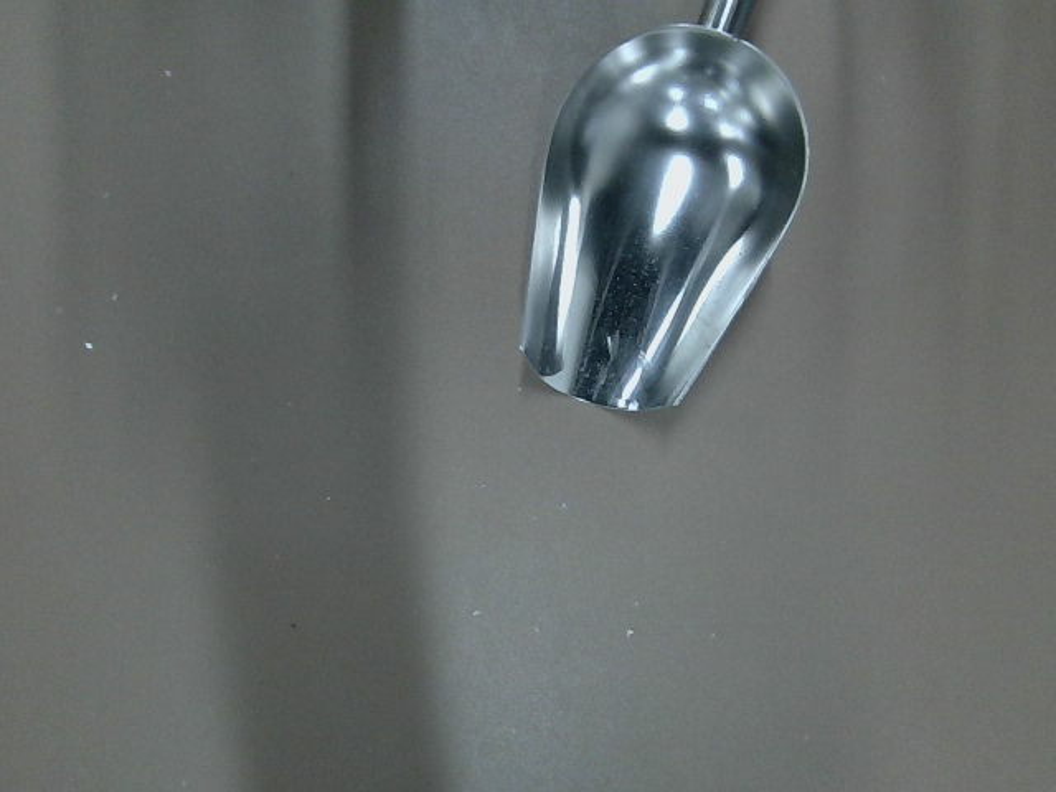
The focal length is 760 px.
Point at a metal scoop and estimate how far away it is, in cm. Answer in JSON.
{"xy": [677, 164], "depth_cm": 29.4}
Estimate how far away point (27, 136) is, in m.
0.313
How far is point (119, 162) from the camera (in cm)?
31.5
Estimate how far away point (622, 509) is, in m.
0.329
